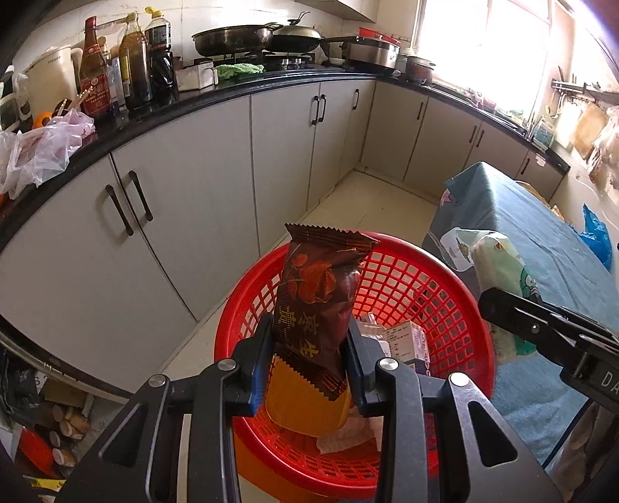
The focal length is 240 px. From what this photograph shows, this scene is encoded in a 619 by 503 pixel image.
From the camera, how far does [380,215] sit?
55.37 inches

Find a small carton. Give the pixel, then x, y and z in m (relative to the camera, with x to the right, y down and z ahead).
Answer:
(406, 340), at (0.091, 0.077, 0.195)

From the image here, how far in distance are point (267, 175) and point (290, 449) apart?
0.801 metres

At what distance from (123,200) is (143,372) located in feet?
1.938

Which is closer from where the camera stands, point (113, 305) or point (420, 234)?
point (113, 305)

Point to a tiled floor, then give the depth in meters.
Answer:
(375,201), 1.505 meters

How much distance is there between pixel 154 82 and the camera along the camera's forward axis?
388 mm

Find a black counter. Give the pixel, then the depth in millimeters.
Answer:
[231, 93], 456 millimeters

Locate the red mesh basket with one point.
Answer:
(425, 286)

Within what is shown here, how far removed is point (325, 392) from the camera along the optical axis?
9.4cm

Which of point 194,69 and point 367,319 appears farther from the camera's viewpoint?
point 194,69

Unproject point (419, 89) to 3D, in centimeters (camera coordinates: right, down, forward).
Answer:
(70.3, -105.1, 110.3)

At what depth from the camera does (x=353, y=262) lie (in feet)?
0.313

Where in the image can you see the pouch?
(499, 263)

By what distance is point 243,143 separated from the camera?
603mm

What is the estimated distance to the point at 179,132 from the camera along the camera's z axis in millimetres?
406

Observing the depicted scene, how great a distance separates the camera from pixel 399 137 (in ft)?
4.602

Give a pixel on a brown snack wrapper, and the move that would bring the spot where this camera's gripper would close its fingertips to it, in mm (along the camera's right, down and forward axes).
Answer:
(317,294), offset (4, -20, -37)

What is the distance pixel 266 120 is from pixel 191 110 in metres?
0.289

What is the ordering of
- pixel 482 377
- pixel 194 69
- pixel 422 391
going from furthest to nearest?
pixel 194 69
pixel 482 377
pixel 422 391

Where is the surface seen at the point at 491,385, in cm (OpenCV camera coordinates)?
(13.6, 9.6, 11.6)

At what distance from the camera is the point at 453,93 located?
1.291 metres

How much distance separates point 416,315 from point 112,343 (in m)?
0.696
